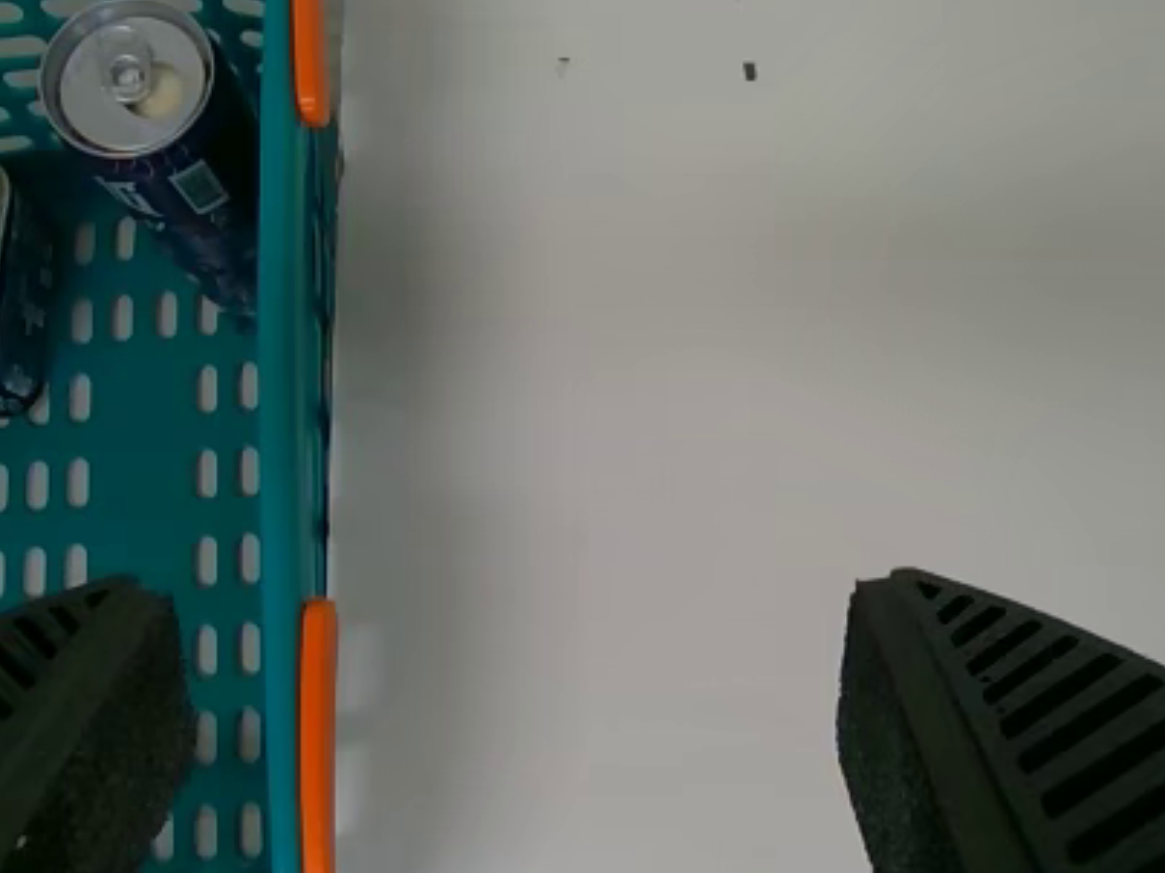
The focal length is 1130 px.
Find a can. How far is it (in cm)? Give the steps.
Pixel: (137, 88)
Endpoints: (119, 201), (243, 98)
Size in the image = √((243 − 119)² + (201 − 98)²) = 161 px
Physical size ≈ 5.2 cm
Depth = focal length × physical size ÷ size in the image = 1130 × 5.2 ÷ 161 = 36.5 cm
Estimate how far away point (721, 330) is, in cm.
33.5
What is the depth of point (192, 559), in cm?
47.0
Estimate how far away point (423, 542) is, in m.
0.327
